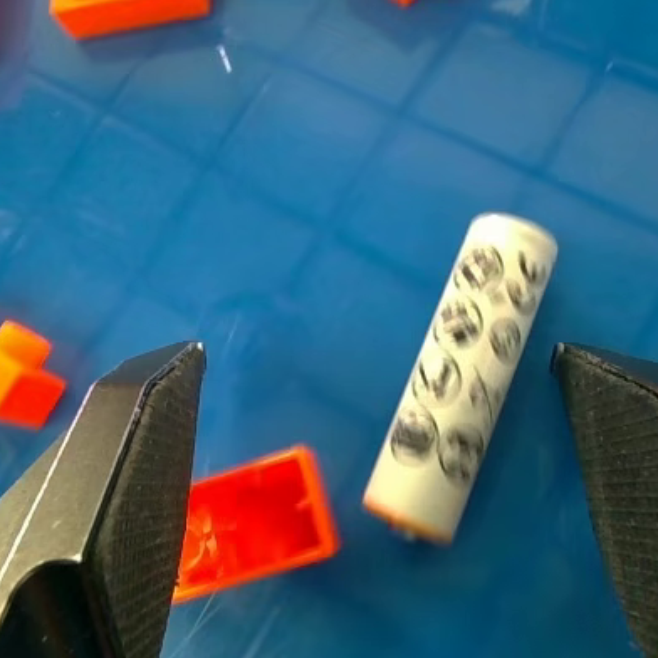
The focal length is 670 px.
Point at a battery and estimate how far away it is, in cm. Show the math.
Position in the image: (459, 375)
Edge pixels: (402, 532), (524, 219)
Size in the image = sqrt((524 - 402)^2 + (532 - 219)^2) = 336 px
True size: about 5.0 cm
Depth = focal length * true size / size in the image = 670 * 5.0 / 336 = 10.0 cm
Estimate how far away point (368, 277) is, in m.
0.119
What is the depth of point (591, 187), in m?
0.113
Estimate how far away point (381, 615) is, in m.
0.103
